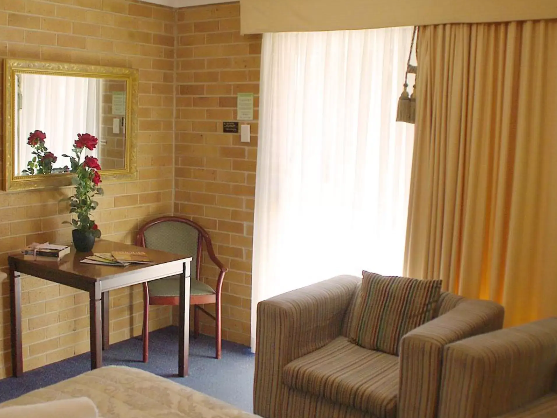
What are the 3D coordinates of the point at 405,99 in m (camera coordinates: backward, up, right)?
(-3.79, 0.62, 0.71)

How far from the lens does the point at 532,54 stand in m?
3.49

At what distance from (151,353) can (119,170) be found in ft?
4.20

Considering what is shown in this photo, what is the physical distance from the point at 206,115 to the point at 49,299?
170 cm

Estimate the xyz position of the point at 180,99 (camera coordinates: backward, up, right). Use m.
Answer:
(-4.92, 0.82, -0.74)

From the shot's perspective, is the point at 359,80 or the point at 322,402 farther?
the point at 359,80

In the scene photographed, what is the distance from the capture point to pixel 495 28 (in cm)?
357

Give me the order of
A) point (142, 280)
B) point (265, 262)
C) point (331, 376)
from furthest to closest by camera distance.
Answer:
point (265, 262) → point (142, 280) → point (331, 376)

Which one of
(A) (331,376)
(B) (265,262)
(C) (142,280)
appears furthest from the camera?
(B) (265,262)

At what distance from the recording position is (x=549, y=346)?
2934 millimetres

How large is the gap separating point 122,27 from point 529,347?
320cm

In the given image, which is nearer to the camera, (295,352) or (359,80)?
(295,352)

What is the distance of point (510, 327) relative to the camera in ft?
10.8

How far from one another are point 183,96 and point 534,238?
8.61 feet

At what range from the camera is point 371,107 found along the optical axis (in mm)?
4047

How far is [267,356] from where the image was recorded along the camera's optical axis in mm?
3265

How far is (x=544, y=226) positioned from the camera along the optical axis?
3503mm

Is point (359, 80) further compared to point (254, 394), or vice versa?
point (359, 80)

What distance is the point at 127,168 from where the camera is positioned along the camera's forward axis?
15.0ft

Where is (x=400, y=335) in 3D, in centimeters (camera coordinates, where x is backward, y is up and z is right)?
(-336, -63, 60)

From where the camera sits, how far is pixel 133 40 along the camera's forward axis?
4.53 m

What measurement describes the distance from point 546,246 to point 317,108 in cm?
159

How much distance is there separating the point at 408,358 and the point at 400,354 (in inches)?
3.4
